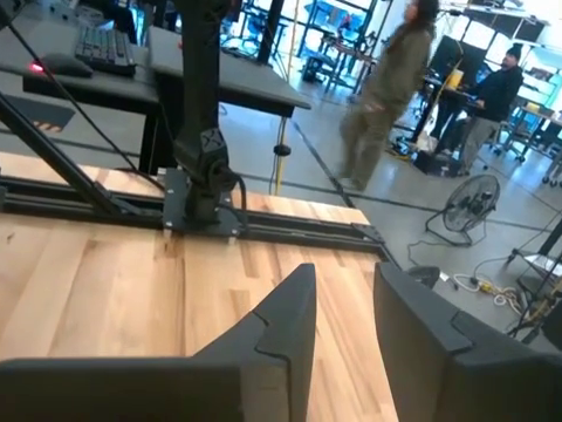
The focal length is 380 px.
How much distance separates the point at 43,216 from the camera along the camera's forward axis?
1.945 feet

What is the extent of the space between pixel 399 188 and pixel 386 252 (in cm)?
315.2

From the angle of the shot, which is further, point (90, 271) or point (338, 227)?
point (338, 227)

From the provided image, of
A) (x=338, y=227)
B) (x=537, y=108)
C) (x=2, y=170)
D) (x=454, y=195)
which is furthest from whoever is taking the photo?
(x=537, y=108)

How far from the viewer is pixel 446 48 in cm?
425.5

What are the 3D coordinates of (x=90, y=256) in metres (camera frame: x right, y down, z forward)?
(-0.264, 0.063, 0.551)

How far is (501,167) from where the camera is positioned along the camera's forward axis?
17.588 feet

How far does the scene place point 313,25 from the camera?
17.290 feet

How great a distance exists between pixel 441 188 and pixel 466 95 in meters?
1.132

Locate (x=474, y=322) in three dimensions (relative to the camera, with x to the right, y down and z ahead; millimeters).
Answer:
(36, 21, 67)

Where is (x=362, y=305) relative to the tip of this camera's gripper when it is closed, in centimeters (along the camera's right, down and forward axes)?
(11.7, 13.8, 51.5)

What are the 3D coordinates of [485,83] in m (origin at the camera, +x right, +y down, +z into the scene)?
(2.331, -1.448, 4.132)

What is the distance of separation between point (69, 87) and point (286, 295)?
105.0 cm

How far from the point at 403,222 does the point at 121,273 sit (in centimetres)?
282.7

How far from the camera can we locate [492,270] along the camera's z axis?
278.0cm

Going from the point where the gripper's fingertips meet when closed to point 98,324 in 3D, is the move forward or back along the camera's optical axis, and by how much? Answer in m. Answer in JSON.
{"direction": "forward", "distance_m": 0.351}

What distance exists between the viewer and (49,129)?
262.9cm

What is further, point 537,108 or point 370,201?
point 537,108

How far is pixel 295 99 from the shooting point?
1155 mm

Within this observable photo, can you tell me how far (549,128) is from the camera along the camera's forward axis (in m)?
4.986

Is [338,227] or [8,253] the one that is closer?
[8,253]

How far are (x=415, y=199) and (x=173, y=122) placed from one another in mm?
2982

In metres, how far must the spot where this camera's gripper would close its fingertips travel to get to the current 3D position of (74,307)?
0.457

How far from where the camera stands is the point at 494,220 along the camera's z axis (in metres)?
3.735

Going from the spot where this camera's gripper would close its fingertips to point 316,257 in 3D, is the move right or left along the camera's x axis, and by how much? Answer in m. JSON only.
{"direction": "right", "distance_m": 0.049}

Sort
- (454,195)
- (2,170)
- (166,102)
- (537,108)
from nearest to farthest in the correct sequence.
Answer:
(2,170) → (166,102) → (454,195) → (537,108)

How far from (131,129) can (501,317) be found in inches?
112.64
